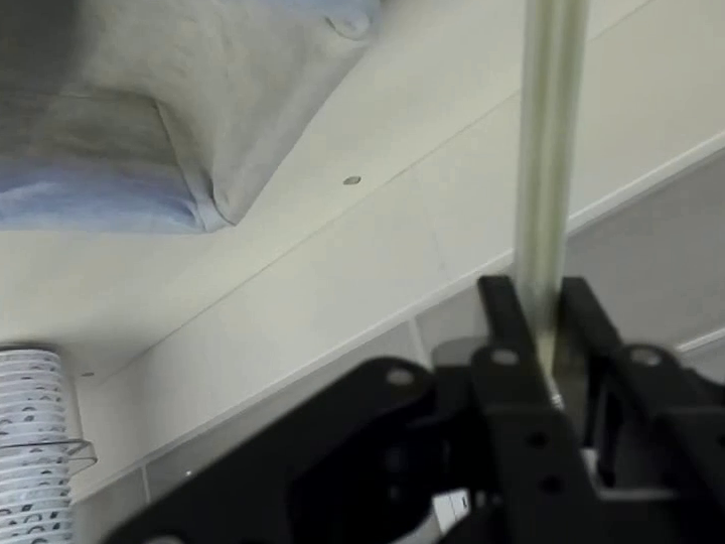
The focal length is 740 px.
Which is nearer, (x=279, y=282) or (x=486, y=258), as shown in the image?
(x=486, y=258)

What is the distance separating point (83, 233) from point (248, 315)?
194mm

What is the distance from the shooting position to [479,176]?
1.749ft

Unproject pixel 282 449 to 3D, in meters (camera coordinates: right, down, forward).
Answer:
(-0.011, 0.024, 0.103)

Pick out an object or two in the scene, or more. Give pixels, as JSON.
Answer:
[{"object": "pale spoon", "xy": [551, 74]}]

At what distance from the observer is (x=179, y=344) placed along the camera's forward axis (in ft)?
2.524

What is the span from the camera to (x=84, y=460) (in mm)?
704

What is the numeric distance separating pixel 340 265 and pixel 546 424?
0.525 metres

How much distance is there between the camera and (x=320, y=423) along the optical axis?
0.108 meters

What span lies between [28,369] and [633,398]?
0.677 meters

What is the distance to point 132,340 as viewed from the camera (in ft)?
2.534

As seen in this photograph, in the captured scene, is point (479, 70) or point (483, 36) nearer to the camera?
point (483, 36)

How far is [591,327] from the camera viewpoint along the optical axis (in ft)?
0.460

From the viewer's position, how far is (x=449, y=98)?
0.502 m

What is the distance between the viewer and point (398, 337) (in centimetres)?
58.2

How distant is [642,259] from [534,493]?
400mm

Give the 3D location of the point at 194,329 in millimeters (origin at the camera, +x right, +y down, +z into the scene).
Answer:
(-168, 58, 752)

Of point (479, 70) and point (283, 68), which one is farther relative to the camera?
point (479, 70)
